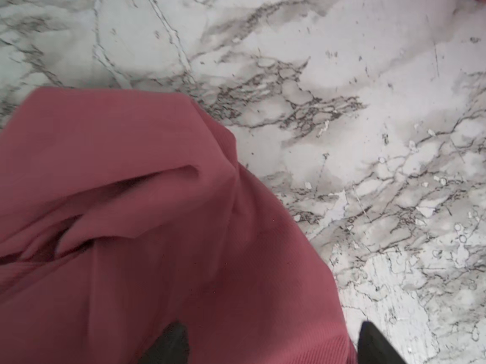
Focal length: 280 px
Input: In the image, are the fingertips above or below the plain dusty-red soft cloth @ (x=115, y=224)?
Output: Below.
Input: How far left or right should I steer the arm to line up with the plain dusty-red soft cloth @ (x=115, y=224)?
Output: 3.3 in to the left.
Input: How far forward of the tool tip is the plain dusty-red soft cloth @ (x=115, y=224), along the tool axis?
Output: Roughly 2.7 in.
